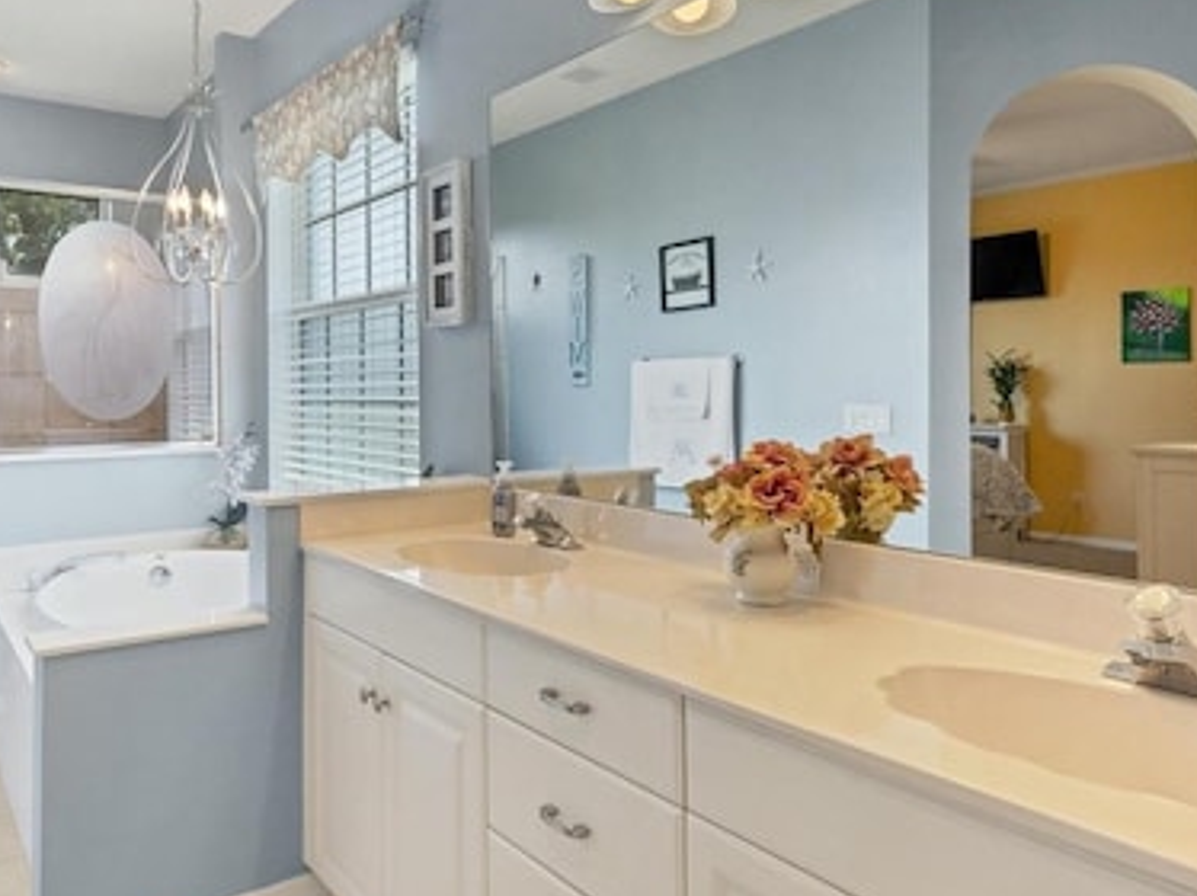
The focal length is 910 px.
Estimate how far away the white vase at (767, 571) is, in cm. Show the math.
Edges: (763, 527), (763, 606)
Actual size ~ 13.2 cm
Size in pixels = 606 - 527 = 79 px
Depth = focal length * actual size / size in pixels = 910 * 13.2 / 79 = 152.1 cm
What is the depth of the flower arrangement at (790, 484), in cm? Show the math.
Edges: (686, 497), (924, 486)
Actual size ~ 39.6 cm
Size in pixels = sqrt((924 - 686)**2 + (497 - 486)**2) = 238 px
Depth = focal length * actual size / size in pixels = 910 * 39.6 / 238 = 151.4 cm
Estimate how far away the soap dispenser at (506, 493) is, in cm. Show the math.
Edges: (504, 460), (504, 536)
Actual size ~ 19.1 cm
Size in pixels = 536 - 460 = 76 px
Depth = focal length * actual size / size in pixels = 910 * 19.1 / 76 = 228.7 cm
